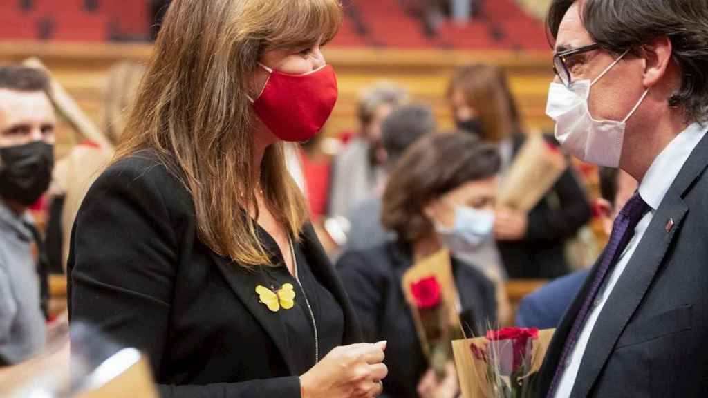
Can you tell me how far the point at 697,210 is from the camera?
73.4 inches

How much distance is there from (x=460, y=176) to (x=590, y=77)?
166 cm

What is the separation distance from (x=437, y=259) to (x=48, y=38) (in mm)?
6133

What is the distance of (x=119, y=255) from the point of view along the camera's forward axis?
1764mm

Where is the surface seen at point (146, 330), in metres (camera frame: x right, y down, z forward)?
(-0.37, 0.24, 1.76)

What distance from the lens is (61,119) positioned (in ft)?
13.0

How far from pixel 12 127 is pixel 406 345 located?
1463mm

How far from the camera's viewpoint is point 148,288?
177 cm

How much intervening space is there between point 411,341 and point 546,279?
153cm

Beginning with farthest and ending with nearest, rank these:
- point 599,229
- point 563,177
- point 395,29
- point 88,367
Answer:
point 395,29
point 599,229
point 563,177
point 88,367

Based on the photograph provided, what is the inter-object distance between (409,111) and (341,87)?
370 cm

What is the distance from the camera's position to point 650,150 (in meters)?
2.01

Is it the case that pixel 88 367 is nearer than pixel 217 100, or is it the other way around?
pixel 88 367

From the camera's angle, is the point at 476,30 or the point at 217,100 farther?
the point at 476,30

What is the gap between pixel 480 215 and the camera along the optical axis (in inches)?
150

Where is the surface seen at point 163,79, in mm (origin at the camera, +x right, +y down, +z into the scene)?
(-381, -239, 1957)

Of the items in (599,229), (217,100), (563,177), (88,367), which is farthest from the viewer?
(599,229)

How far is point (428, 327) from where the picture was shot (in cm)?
318

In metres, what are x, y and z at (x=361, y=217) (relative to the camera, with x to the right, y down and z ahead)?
(0.03, 0.08, 4.41)

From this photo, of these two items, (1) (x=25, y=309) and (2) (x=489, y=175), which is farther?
(2) (x=489, y=175)

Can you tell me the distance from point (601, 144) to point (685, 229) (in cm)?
27

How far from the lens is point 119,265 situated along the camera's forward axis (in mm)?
1759

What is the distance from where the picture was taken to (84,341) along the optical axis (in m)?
1.05
